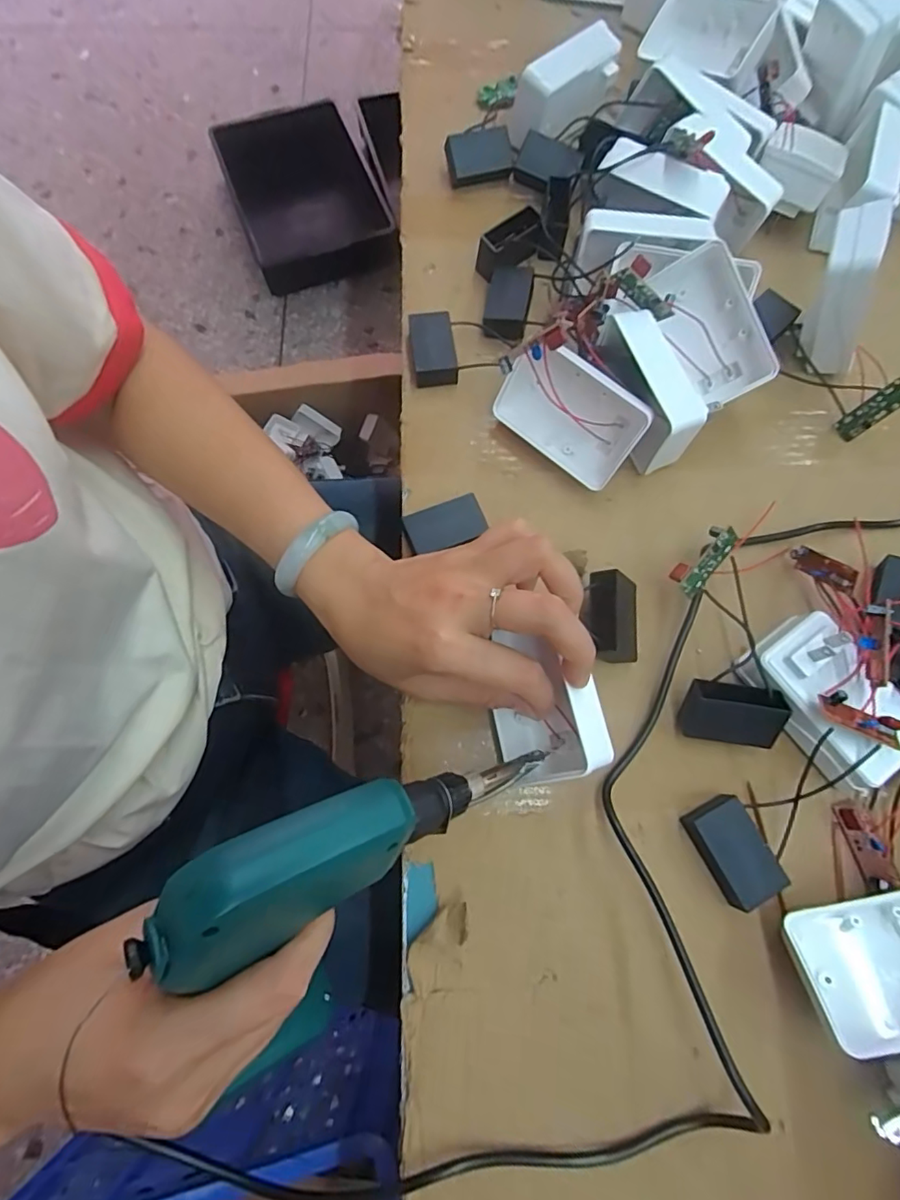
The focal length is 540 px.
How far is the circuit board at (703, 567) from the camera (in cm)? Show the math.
Edges: (735, 531), (681, 588)
True size ≈ 4.5 cm
Size in the image = √((735 − 681)² + (588 − 531)²) = 79 px
Distance from the camera = focal length × true size / size in the image = 540 × 4.5 / 79 = 30.8 cm
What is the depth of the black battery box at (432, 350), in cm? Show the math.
Edges: (427, 312), (435, 387)
True size ≈ 5.1 cm
Size in the image = √((435 − 427)² + (387 − 312)²) = 75 px
Distance from the camera = focal length × true size / size in the image = 540 × 5.1 / 75 = 36.7 cm
